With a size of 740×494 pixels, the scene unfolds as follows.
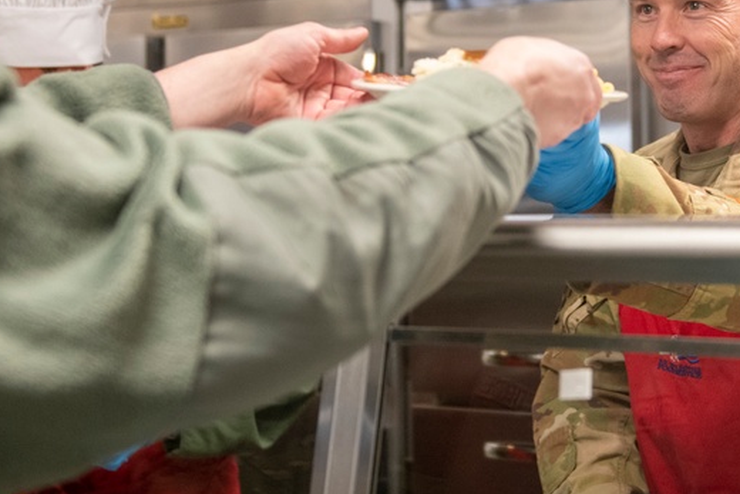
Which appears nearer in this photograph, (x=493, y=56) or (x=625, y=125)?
(x=493, y=56)

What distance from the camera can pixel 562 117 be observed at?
987mm

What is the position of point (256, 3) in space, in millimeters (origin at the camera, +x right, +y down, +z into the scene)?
(-356, -766, 4438)

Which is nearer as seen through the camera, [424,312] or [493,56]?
[493,56]

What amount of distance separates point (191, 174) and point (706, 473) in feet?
2.09

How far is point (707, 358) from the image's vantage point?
1046mm

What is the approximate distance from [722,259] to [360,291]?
10.8 inches

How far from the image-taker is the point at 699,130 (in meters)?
2.28

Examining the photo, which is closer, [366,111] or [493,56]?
[366,111]

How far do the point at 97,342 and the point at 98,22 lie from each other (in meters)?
2.53

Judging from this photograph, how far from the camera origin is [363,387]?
112cm

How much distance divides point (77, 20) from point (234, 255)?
96.7 inches

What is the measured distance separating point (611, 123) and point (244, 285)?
3.02m

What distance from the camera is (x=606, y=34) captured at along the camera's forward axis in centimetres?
367

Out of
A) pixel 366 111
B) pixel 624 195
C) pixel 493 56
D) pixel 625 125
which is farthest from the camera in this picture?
pixel 625 125

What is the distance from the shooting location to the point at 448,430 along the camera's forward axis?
48.9 inches

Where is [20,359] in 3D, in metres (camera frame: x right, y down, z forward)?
(-0.16, 0.05, 0.65)

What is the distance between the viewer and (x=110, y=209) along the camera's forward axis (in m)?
0.68

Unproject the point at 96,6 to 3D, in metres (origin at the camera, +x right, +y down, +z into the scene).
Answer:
(-0.60, -0.52, 3.08)

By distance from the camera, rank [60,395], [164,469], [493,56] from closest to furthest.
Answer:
[60,395] < [493,56] < [164,469]

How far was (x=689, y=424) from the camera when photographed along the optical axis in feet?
3.79

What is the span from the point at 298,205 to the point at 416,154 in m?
0.08

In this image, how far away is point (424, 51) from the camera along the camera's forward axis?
398 centimetres
